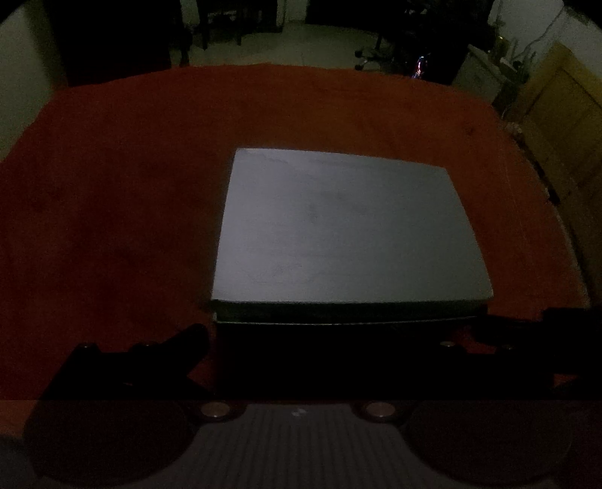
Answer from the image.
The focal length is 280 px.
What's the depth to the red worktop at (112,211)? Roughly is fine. 46 cm.
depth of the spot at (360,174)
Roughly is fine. 39 cm.
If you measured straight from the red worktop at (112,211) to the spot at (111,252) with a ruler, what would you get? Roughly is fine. 9 cm.
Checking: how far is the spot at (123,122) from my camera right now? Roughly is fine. 59 cm.
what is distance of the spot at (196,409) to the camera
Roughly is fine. 6 cm.
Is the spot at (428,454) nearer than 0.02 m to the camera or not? No.
